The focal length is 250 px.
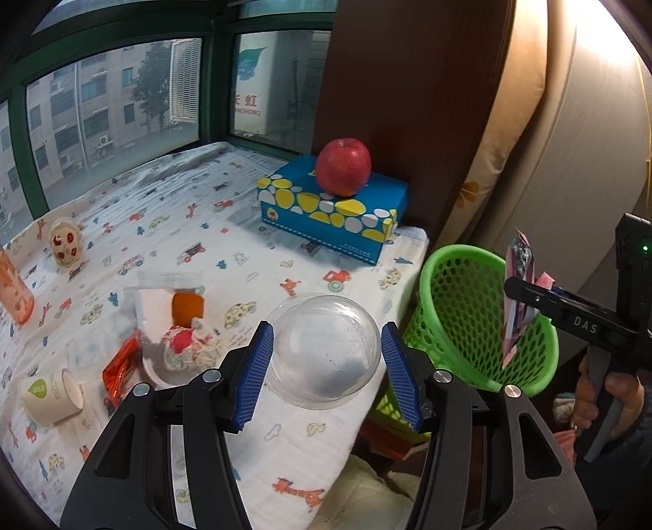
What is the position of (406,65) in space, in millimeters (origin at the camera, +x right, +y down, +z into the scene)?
(131, -332, 308)

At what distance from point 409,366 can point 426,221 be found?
430 mm

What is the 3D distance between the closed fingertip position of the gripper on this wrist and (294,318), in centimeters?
1.9

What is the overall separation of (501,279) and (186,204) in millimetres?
644

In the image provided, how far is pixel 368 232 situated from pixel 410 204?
0.555 ft

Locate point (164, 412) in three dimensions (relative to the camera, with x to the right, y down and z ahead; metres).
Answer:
(-0.051, 0.047, 0.056)

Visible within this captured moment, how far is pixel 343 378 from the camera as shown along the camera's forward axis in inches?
4.81

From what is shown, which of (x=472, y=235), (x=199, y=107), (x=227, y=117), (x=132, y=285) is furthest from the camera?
(x=472, y=235)

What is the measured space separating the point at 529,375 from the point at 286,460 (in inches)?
14.29

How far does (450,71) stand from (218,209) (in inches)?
19.47

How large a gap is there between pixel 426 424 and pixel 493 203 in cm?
89.5

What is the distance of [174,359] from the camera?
0.198 meters

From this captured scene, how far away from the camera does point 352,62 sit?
1.132ft

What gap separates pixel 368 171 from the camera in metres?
0.347

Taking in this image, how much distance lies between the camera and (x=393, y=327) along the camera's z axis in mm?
116

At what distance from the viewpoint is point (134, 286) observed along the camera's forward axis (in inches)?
11.75

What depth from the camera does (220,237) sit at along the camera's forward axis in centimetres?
40.0

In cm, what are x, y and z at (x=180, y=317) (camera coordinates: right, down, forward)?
(-16.5, 6.0, 24.2)

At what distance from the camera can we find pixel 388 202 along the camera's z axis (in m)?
0.370

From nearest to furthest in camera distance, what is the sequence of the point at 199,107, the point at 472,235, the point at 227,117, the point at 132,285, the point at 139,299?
the point at 139,299, the point at 132,285, the point at 199,107, the point at 227,117, the point at 472,235

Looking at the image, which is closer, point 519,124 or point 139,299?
point 139,299

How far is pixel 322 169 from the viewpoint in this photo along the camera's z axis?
1.107 feet

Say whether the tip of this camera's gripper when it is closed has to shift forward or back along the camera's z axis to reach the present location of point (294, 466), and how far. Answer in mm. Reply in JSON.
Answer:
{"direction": "forward", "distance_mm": 49}

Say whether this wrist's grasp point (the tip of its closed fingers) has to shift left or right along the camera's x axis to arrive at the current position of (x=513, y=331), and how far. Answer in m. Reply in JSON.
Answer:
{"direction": "right", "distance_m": 0.164}

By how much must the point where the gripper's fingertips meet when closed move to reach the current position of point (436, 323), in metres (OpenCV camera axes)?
(0.123, 0.033, 0.129)

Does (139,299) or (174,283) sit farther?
(174,283)

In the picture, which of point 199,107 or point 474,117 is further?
point 199,107
